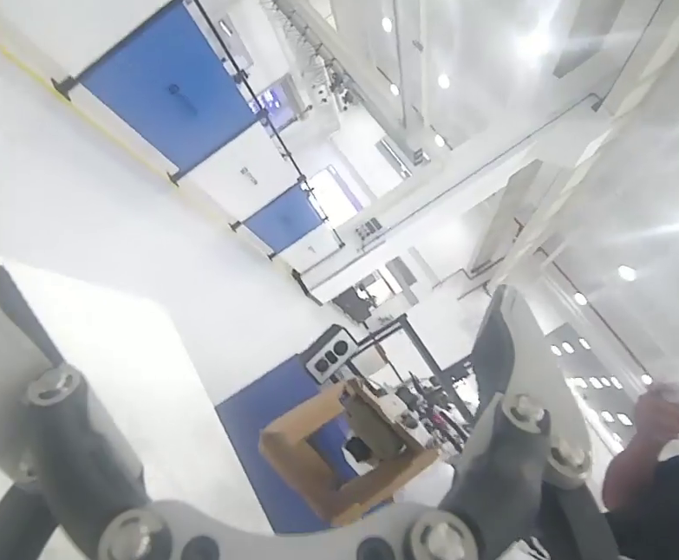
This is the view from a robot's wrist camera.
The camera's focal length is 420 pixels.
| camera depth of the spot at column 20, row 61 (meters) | 2.47 |
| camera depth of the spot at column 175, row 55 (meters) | 2.99 |
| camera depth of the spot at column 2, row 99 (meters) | 1.98 |
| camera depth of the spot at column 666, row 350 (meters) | 5.83 |
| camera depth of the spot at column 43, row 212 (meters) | 1.80 |
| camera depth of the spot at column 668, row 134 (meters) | 4.56 |
